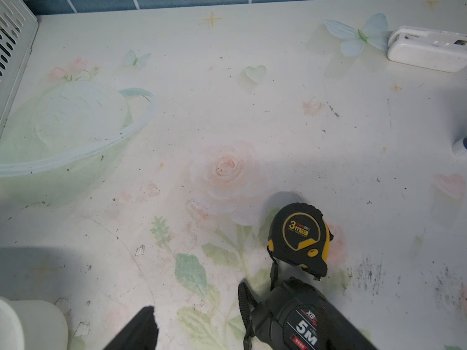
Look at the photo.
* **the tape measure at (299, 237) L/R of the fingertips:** Right.
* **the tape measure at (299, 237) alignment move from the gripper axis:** 7 centimeters right, 5 centimeters down.
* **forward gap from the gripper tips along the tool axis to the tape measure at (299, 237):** 11 centimeters.
